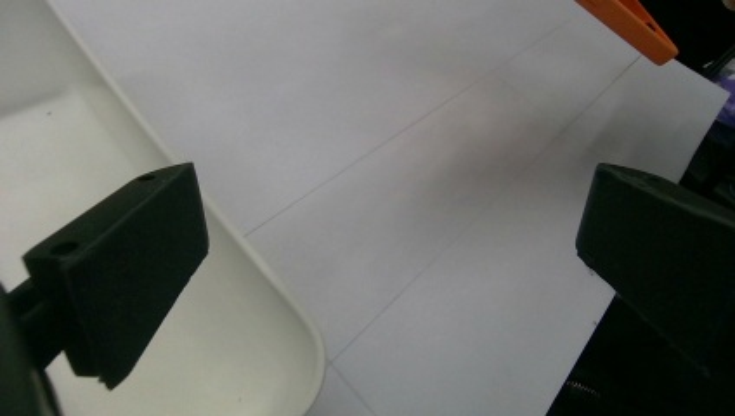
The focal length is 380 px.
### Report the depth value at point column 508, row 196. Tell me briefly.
About 29.8 centimetres from the camera.

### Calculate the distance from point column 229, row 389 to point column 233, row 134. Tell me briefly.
Best guess: 17.0 centimetres.

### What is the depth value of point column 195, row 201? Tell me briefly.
Somewhere near 8.2 centimetres.

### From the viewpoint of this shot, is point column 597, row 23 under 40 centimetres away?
no

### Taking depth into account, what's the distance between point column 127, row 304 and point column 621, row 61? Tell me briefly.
It's about 55.5 centimetres.

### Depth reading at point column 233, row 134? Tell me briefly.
The depth is 27.2 centimetres.

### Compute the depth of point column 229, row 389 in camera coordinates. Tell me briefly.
About 18.9 centimetres.

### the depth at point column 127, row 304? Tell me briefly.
Its depth is about 6.2 centimetres.

